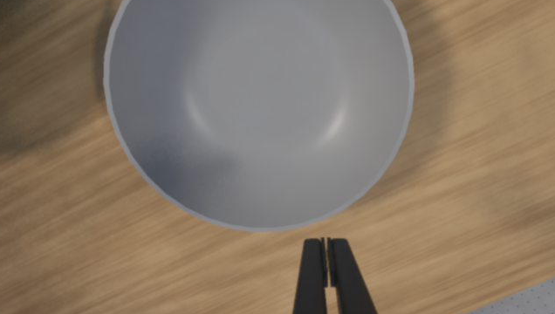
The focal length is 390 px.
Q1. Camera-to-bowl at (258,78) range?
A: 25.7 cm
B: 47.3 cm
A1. A

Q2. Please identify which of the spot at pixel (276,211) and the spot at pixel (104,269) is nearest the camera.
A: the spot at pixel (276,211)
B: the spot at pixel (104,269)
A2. A

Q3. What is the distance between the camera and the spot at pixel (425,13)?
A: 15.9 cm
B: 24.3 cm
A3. B

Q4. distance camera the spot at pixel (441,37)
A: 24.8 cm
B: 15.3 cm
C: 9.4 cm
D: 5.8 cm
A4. A

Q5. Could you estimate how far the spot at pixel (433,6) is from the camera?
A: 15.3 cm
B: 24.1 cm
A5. B

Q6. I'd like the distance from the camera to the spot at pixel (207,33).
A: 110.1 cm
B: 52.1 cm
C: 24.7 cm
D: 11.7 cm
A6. C

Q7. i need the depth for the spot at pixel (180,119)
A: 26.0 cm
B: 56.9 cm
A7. A

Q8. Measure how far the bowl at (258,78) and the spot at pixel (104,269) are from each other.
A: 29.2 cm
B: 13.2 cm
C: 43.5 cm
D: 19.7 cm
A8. D

